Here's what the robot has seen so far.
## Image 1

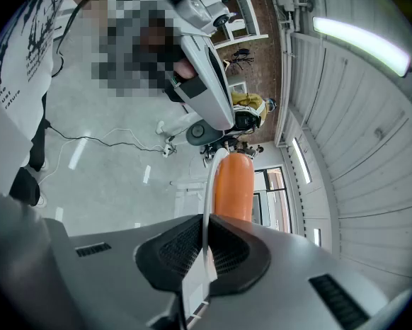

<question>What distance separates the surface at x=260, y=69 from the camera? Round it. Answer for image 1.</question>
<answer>180 cm</answer>
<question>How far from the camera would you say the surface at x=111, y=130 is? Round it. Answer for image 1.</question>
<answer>85 cm</answer>
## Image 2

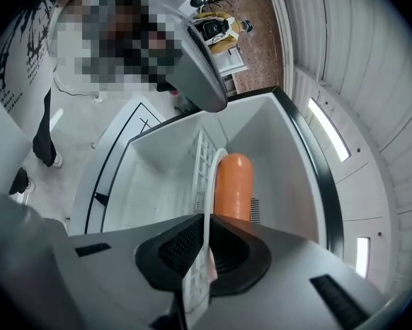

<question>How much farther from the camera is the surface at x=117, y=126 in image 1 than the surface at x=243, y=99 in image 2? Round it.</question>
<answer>75 cm</answer>
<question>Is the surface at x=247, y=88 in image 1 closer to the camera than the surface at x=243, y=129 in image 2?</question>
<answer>no</answer>
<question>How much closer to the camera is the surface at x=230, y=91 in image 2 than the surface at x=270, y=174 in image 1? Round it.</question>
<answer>154 cm</answer>
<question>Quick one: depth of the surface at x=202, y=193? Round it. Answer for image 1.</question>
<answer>230 cm</answer>
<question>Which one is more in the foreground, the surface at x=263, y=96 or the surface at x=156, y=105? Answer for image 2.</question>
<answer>the surface at x=263, y=96</answer>
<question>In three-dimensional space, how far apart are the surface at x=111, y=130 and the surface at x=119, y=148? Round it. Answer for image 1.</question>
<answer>21 cm</answer>
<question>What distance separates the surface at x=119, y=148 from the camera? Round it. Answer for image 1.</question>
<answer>94 cm</answer>
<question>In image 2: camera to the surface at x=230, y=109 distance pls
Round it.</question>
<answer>19 cm</answer>
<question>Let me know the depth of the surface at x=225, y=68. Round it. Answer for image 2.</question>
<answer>127 cm</answer>
